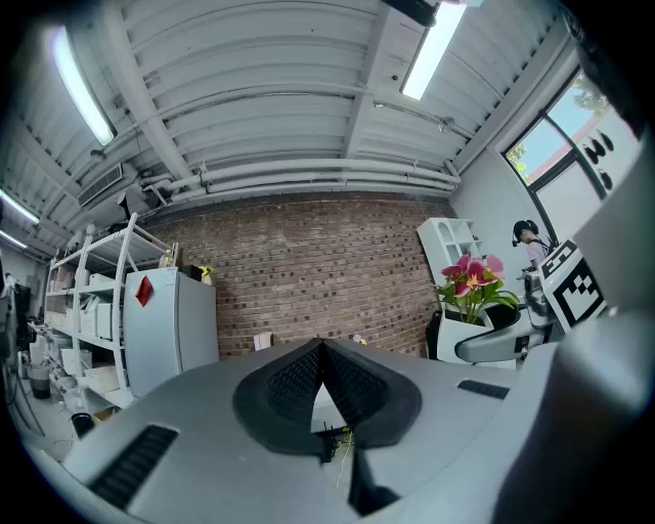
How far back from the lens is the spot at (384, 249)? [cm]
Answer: Depth: 170.5 centimetres.
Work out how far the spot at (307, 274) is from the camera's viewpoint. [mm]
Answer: Roughly 1469 millimetres from the viewpoint.
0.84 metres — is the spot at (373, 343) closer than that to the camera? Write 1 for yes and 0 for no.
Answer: 0
